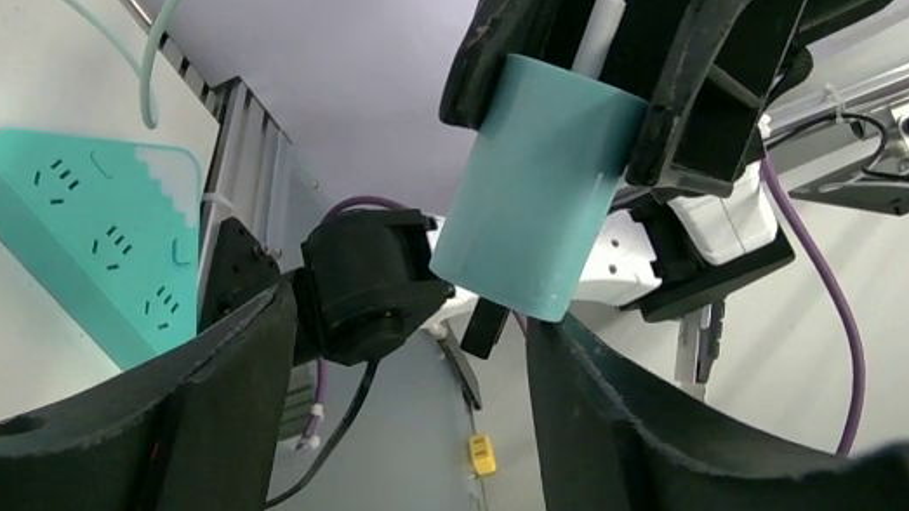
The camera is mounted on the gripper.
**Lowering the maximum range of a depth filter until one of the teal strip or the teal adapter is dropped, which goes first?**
The teal strip.

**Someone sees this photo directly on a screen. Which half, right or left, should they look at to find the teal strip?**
Left.

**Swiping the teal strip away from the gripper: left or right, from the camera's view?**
Left.

